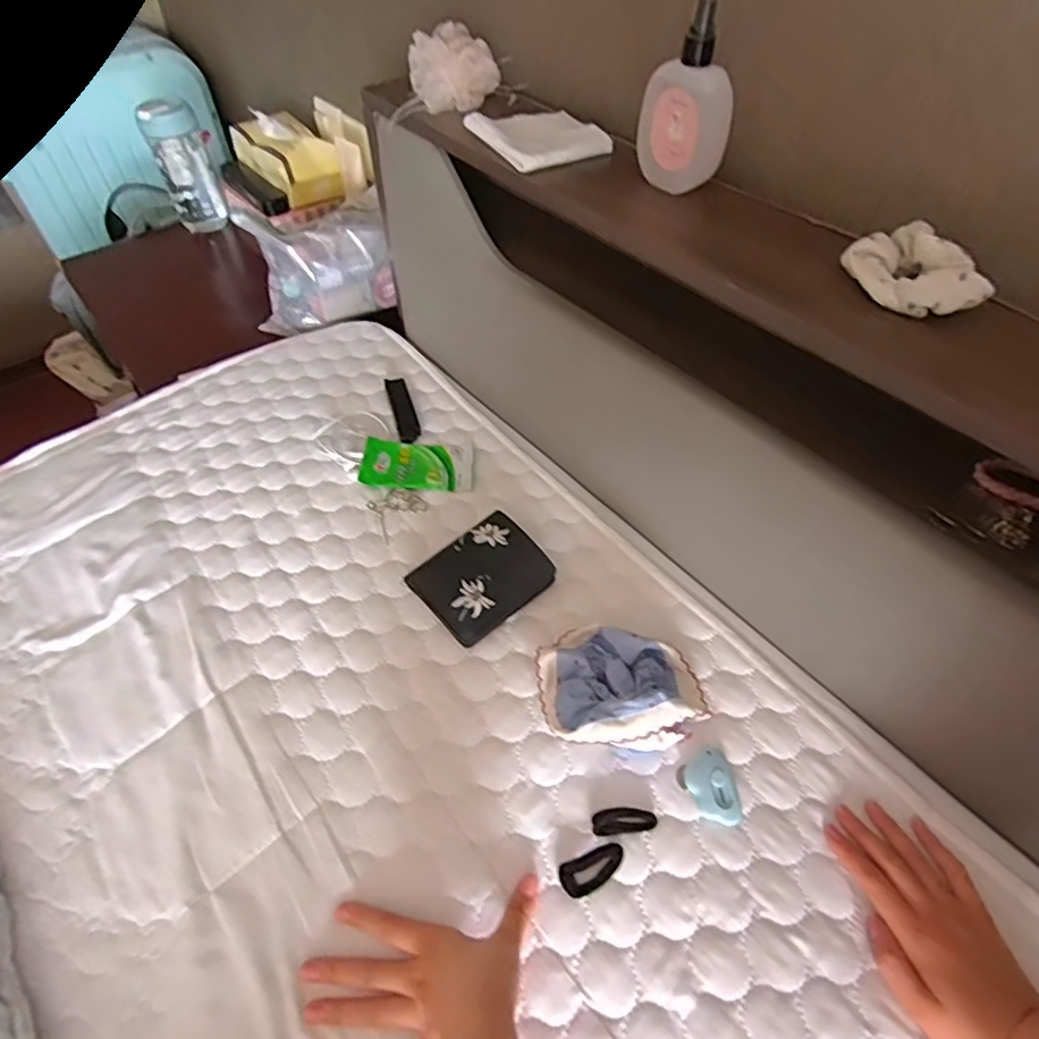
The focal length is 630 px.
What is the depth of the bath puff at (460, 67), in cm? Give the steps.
Edge pixels: (408, 69), (499, 69)
Physical size ≈ 9.4 cm
Size in pixels = 499 − 408 = 91 px
Depth = focal length × physical size / size in pixels = 630 × 9.4 / 91 = 65.1 cm
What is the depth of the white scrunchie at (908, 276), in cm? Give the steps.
Edge pixels: (841, 267), (977, 267)
Physical size ≈ 9.0 cm
Size in pixels = 977 − 841 = 136 px
Depth = focal length × physical size / size in pixels = 630 × 9.0 / 136 = 41.7 cm
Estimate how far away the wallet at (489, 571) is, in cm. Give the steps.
Edge pixels: (434, 615), (531, 538)
Physical size ≈ 11.6 cm
Size in pixels = √((531 − 434)² + (615 − 538)²) = 124 px
Depth = focal length × physical size / size in pixels = 630 × 11.6 / 124 = 58.9 cm
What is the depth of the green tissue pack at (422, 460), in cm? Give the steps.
Edge pixels: (360, 461), (473, 472)
Physical size ≈ 12.5 cm
Size in pixels = √((473 − 360)² + (472 − 461)²) = 114 px
Depth = focal length × physical size / size in pixels = 630 × 12.5 / 114 = 69.1 cm
